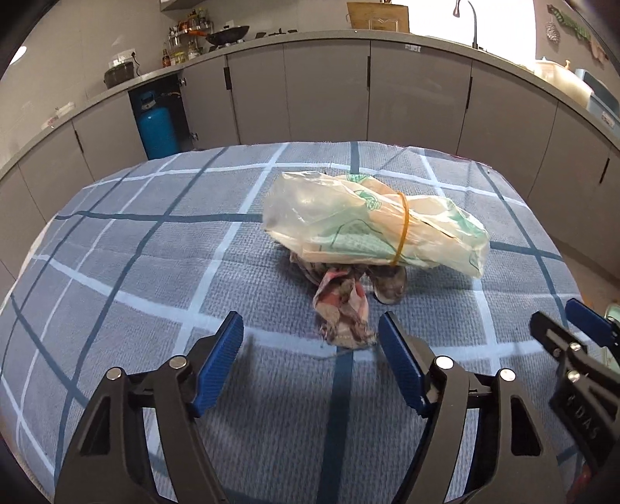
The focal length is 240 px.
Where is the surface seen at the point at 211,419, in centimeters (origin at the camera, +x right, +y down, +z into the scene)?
(-5.6, 9.3, 10.4)

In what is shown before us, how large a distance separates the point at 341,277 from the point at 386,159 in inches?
8.68

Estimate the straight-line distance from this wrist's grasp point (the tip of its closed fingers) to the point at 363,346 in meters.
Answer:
0.038

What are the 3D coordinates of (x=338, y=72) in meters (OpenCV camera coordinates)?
(0.125, -0.815, 0.835)

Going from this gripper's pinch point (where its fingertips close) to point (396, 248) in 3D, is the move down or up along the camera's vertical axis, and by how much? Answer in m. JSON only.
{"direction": "up", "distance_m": 0.038}

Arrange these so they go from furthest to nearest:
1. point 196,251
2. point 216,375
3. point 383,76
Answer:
point 383,76, point 196,251, point 216,375

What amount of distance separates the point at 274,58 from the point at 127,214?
1122 millimetres

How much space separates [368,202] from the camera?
0.120m

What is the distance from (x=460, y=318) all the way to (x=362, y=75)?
3.478ft

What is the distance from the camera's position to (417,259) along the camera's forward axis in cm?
12.3

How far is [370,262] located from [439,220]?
0.050 metres

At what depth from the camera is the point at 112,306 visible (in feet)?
0.512

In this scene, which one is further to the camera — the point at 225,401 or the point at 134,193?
the point at 134,193

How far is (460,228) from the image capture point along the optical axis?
125 mm

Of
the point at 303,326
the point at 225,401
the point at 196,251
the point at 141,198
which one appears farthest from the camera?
the point at 141,198

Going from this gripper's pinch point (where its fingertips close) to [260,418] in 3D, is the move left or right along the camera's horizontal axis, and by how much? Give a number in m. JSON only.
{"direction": "left", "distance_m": 0.027}

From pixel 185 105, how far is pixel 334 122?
1143 mm

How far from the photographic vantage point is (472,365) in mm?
116

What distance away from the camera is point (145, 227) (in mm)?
227

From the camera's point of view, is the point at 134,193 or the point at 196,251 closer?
the point at 196,251

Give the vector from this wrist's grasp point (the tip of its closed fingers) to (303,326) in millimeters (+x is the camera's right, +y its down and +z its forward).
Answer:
(-4, 10, 15)

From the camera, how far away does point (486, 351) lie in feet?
0.395

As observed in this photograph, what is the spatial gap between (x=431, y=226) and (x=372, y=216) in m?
0.036

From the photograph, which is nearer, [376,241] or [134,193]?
[376,241]

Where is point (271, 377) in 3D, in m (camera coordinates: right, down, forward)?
(-0.022, 0.070, 0.124)

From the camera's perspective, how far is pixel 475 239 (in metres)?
0.126

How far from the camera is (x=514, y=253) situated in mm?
175
